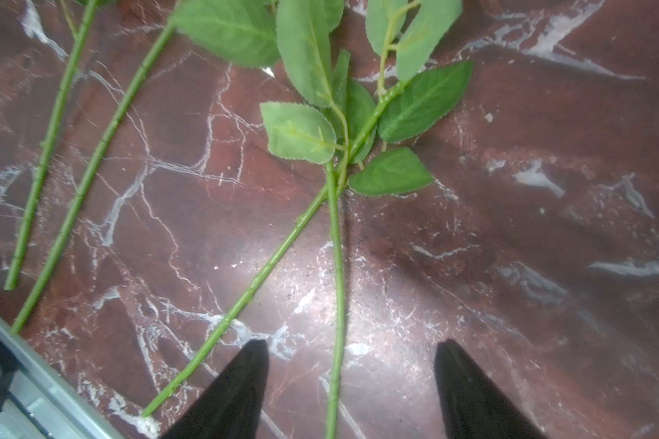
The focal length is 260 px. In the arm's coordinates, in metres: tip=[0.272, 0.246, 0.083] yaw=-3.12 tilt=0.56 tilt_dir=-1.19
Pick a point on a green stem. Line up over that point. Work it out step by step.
Green stem: at (48, 145)
Spot straight below the gripper: (375, 295)
Error right in the picture ≈ -0.286 m
Error up in the picture ≈ 0.103 m
Picture right, in the arm's axes = (cos(yaw), sin(yaw)) = (cos(-3.12), sin(-3.12)) = (-1.000, -0.022)
Picture up, in the arm's axes = (-sin(yaw), cos(yaw)) = (0.022, -1.000)
Move = error right * picture right + error up * picture up = -0.286 * (-1.000, -0.022) + 0.103 * (0.022, -1.000) = (0.288, -0.097) m
Goal = tip + move = (0.272, 0.246) + (0.288, -0.097) = (0.560, 0.149) m
Distance to move = sqrt(0.288^2 + (-0.097)^2) = 0.304 m
Lined up before the move (within 0.02 m)? 0.304 >= 0.02, so no
